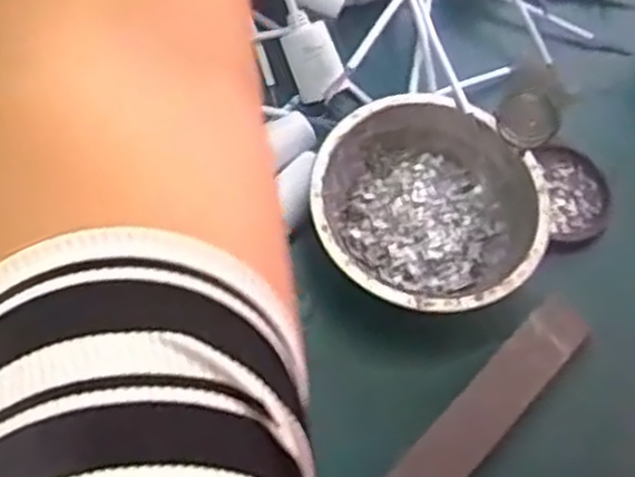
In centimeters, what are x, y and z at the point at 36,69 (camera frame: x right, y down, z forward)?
(-7.4, -4.4, 21.2)

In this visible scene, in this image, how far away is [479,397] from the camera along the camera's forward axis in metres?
0.429

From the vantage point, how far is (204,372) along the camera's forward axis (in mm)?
170

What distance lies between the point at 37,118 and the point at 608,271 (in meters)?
0.375

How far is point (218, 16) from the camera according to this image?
242mm

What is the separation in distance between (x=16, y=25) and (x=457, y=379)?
13.40 inches

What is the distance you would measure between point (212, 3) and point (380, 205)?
9.84 inches

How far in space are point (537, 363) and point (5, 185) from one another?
1.027 ft

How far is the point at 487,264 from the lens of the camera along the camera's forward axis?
46.9cm

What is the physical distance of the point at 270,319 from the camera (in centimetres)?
19.2

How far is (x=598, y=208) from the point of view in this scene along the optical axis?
1.625ft

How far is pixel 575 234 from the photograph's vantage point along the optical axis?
0.485m

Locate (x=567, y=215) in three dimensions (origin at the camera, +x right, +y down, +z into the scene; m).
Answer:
(0.144, -0.014, 0.493)

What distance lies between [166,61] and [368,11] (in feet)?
1.030

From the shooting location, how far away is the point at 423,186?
478 mm

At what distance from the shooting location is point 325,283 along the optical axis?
476mm

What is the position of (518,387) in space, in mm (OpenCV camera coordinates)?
(101, 75, 434)
